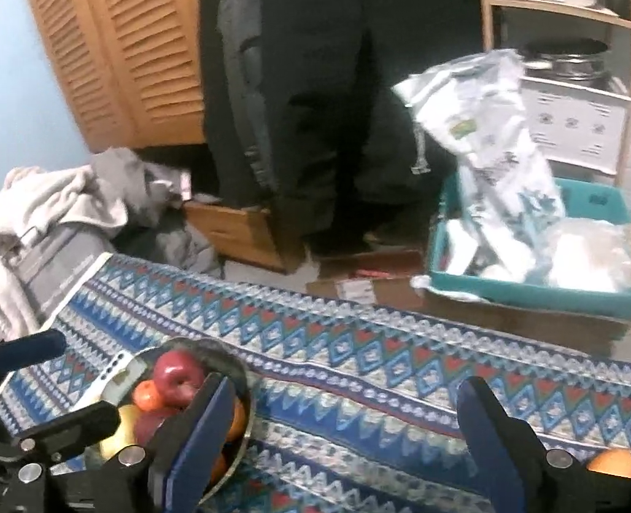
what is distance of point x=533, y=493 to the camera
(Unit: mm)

55 millimetres.

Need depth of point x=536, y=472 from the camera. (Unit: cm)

6 centimetres.

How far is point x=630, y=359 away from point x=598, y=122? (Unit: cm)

55 centimetres.

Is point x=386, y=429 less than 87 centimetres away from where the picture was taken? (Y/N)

Y.

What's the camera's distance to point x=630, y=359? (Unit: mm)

637 millimetres.

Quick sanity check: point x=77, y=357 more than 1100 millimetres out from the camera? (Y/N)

N.

